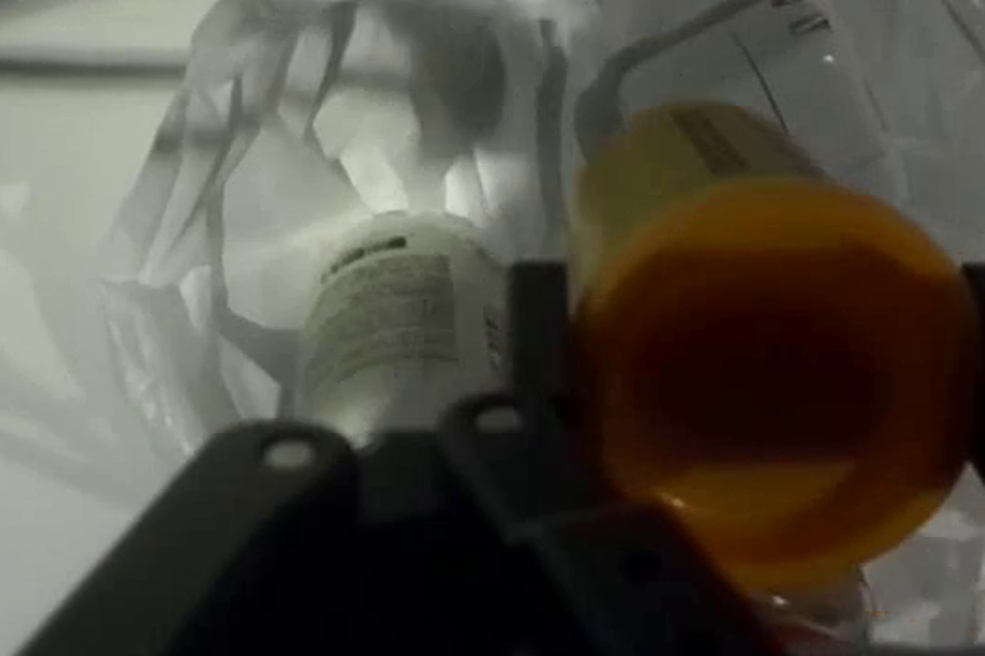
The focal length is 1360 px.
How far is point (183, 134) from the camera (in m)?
0.231
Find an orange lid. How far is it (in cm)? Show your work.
Pixel: (774, 329)
Opposite edges: (621, 242), (943, 497)
Apparent size = √((943 − 621)² + (497 − 242)²) = 411 px
Real size ≈ 4.7 cm
Depth = focal length × real size ÷ apparent size = 1360 × 4.7 ÷ 411 = 15.6 cm
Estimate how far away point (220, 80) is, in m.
0.225
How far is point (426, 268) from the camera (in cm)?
26.7
